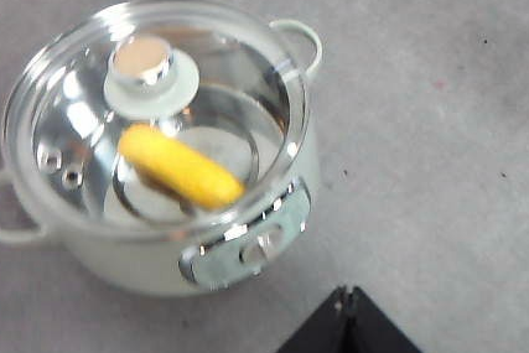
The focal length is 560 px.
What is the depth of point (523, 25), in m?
0.70
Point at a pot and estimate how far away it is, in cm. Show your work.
Pixel: (128, 260)
Edge pixels: (6, 103), (318, 181)
Size in the image = sqrt((318 - 6)**2 + (181 - 103)**2) = 322 px
Real size ~ 25.9 cm
Depth = focal length * real size / size in the image = 560 * 25.9 / 322 = 45.0 cm
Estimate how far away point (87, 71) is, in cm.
48.2
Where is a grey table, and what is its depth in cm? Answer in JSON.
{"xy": [498, 143], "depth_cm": 61.4}
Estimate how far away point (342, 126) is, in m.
0.62
